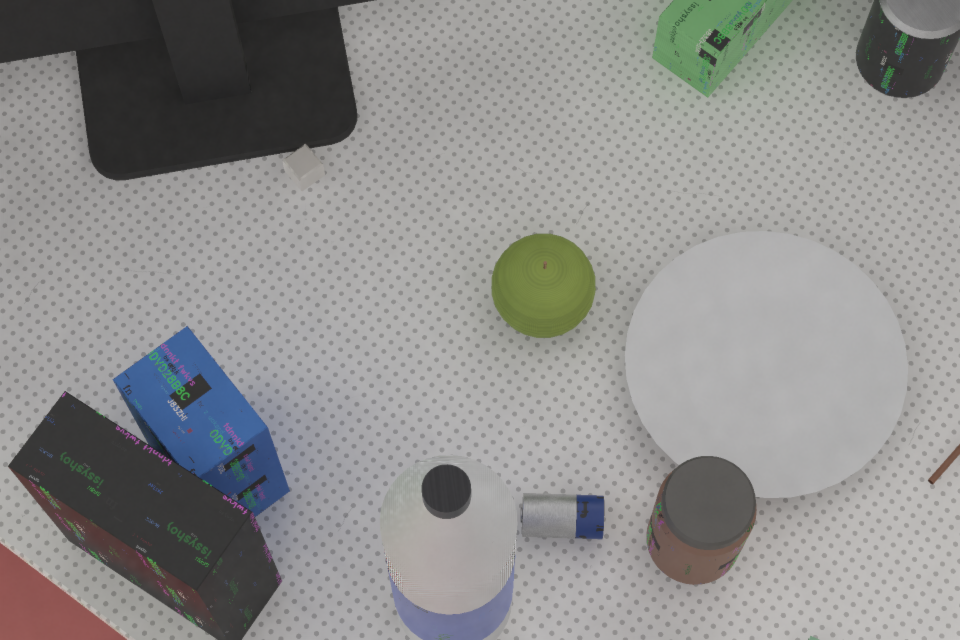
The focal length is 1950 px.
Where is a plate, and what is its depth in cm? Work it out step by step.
Position in the image: (767, 361)
Opposite edges: (636, 307), (899, 415)
Size in the image = √((899 − 636)² + (415 − 307)²) = 284 px
Physical size ≈ 21.7 cm
Depth = focal length × physical size ÷ size in the image = 1950 × 21.7 ÷ 284 = 149.0 cm
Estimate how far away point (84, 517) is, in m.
1.281
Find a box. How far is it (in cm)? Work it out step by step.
Position in the image: (203, 421)
Opposite edges: (171, 458), (245, 400)
Size in the image = √((245 − 171)² + (458 − 400)²) = 94 px
Physical size ≈ 6.5 cm
Depth = focal length × physical size ÷ size in the image = 1950 × 6.5 ÷ 94 = 134.8 cm
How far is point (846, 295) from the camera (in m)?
1.535
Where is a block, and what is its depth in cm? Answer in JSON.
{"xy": [303, 167], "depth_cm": 156.4}
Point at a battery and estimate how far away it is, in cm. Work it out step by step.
Position in the image: (562, 516)
Opposite edges: (561, 537), (563, 494)
Size in the image = √((563 − 561)² + (537 − 494)²) = 43 px
Physical size ≈ 3.2 cm
Depth = focal length × physical size ÷ size in the image = 1950 × 3.2 ÷ 43 = 145.1 cm
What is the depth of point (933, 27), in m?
1.510
